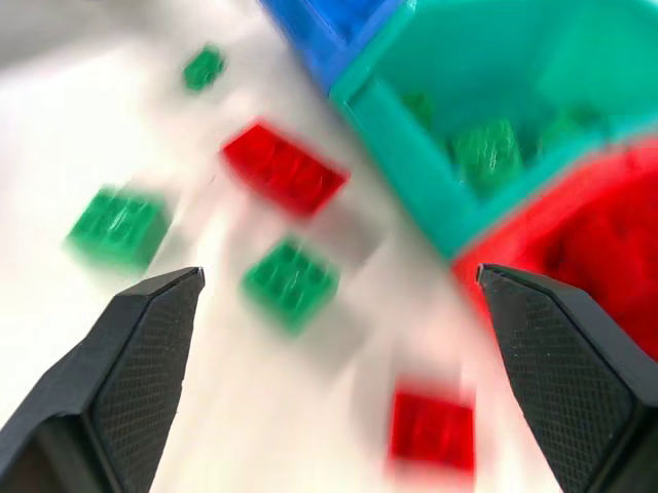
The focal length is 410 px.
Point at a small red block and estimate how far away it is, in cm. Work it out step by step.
Location: (432, 431)
Endpoints: (391, 422), (474, 439)
Size in the image = √((474 − 391)² + (439 − 422)²) = 85 px
True size ≈ 3.3 cm
Depth = focal length × true size / size in the image = 410 × 3.3 / 85 = 15.9 cm
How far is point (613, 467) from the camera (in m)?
0.060
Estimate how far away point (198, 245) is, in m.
0.211
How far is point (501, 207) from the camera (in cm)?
17.1
